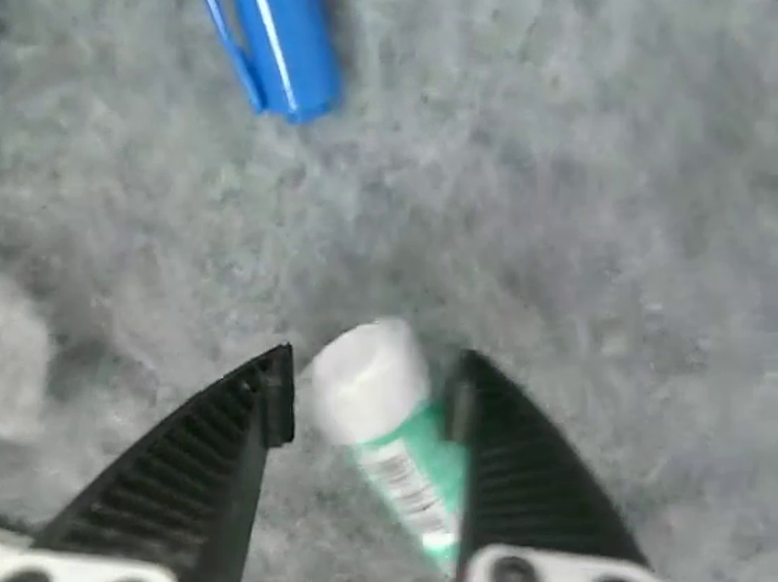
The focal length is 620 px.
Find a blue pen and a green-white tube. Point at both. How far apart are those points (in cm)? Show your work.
Blue pen: at (276, 25), depth ≈ 8.9 cm
Green-white tube: at (379, 426), depth ≈ 11.2 cm
Difference in the image plane ≈ 6.5 cm
Depth difference = 11.2 - 8.9 = 2.3 cm
Straight-line distance = sqrt(difference in the image plane^2 + depth difference^2) = sqrt(6.5^2 + 2.3^2) = 6.9 cm
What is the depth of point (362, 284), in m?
0.120
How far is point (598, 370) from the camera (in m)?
0.127
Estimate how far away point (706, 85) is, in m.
0.104
